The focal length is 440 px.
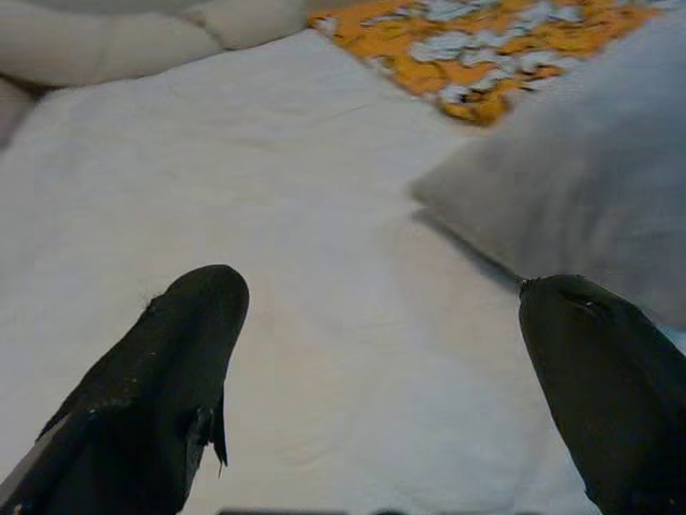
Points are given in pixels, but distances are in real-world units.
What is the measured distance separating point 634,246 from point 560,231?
48 millimetres

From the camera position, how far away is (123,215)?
581 mm

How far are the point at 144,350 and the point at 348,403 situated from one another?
0.288 m

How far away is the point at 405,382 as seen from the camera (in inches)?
13.55

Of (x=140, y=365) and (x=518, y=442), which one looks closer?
(x=140, y=365)

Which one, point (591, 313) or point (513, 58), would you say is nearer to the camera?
point (591, 313)

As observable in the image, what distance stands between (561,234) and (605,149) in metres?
0.063

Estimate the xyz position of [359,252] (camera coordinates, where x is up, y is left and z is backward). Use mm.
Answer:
(10, -15, -461)

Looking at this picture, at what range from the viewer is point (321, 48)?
38.89 inches

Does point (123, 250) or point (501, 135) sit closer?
point (501, 135)

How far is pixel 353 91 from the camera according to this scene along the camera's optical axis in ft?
2.611

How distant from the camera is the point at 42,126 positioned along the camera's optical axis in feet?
2.870

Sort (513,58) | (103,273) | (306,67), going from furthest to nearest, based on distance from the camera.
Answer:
1. (306,67)
2. (513,58)
3. (103,273)

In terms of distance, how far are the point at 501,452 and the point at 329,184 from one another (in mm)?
374

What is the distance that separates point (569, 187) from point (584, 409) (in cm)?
26.5

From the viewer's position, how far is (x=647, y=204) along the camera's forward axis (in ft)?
0.913

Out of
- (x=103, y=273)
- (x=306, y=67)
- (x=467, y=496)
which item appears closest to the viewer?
(x=467, y=496)

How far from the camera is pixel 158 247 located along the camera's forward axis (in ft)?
1.697

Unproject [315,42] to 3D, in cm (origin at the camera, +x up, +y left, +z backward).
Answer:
(51.7, 7.0, -103.1)

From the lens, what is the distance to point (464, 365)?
34.9 centimetres

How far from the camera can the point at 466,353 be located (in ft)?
1.166

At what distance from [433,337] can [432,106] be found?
45.2cm

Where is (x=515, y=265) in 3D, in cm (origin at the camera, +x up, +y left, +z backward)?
(-0.3, -14.1, -36.7)
